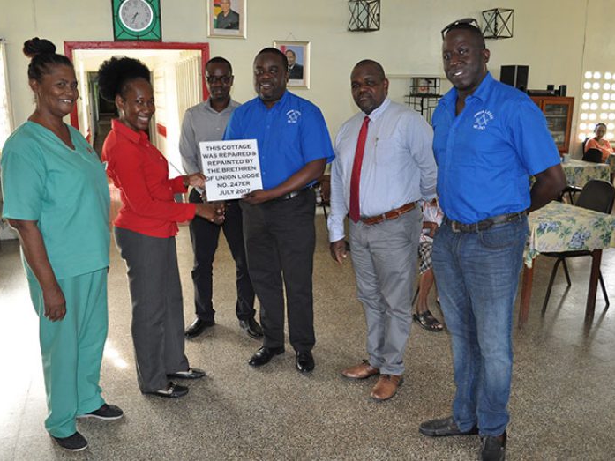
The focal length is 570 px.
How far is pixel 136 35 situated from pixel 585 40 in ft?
22.9

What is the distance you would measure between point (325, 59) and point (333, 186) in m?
4.92

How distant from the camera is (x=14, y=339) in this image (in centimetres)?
371

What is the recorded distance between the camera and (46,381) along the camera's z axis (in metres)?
2.48

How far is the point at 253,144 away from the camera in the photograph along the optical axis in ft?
9.85

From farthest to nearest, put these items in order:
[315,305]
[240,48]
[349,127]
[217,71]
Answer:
[240,48], [315,305], [217,71], [349,127]

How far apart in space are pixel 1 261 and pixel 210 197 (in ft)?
12.0

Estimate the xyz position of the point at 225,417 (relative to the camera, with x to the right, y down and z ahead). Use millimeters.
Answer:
(-400, 912, 2764)

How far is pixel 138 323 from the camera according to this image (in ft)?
9.27

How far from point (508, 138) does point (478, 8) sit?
23.1 ft

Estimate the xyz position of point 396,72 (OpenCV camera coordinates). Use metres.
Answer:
(1.24, -2.21, 7.93)

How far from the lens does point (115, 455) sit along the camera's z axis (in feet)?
8.11

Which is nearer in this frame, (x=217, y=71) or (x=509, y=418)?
(x=509, y=418)

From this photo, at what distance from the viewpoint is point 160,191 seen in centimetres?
273

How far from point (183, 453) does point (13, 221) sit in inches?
47.6

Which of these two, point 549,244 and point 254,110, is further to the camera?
point 549,244

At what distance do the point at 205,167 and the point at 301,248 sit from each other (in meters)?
0.67

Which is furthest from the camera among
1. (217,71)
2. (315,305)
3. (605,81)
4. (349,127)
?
(605,81)

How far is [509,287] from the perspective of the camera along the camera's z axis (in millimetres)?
2177

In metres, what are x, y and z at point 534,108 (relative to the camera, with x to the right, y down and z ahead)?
(0.81, -0.43, 2.02)

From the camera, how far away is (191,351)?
3519 millimetres

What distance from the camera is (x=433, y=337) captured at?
3.74 m

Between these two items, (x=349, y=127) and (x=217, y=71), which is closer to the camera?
(x=349, y=127)
